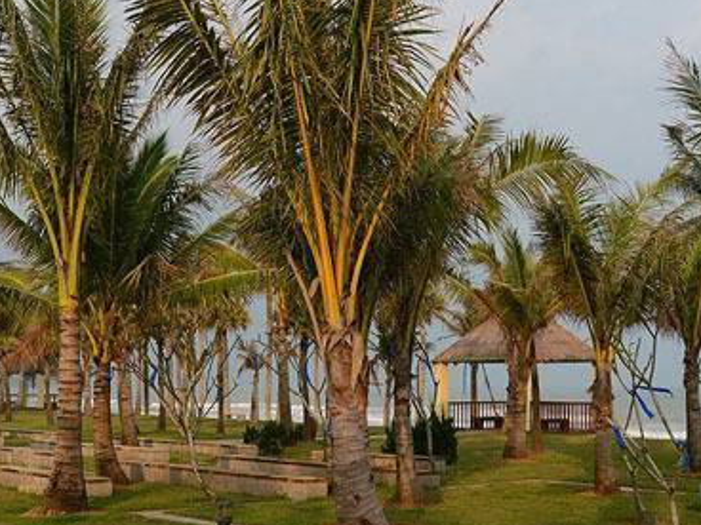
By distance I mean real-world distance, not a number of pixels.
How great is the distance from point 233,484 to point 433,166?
28.7ft

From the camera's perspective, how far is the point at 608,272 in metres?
16.3

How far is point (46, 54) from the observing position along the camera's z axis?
15646mm

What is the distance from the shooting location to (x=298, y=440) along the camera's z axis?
94.1ft

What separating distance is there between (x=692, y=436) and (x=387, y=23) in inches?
579

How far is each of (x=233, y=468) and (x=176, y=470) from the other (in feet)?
6.14

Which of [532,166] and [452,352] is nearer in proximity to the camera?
[532,166]

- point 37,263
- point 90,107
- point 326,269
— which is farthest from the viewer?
point 37,263

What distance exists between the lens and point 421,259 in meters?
14.8

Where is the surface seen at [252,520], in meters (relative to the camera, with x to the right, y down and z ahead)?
(-1.49, 3.93, 15.39)

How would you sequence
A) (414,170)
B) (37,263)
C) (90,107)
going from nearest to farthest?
(414,170) < (90,107) < (37,263)

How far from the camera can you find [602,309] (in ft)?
53.7

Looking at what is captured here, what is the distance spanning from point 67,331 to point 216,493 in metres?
4.68

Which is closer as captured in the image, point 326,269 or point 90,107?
point 326,269

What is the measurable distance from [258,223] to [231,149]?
9.82 feet

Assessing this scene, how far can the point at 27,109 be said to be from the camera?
15697 millimetres

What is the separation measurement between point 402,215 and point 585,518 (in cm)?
543

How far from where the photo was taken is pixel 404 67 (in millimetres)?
10827

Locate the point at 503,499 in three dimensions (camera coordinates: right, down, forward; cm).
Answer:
(269, 412, 1741)

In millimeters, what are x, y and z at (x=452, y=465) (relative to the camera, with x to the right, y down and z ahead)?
(2442, 4810, 23762)

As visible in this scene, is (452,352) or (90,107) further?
(452,352)

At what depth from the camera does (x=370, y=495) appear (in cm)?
1066

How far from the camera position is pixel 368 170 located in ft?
36.6
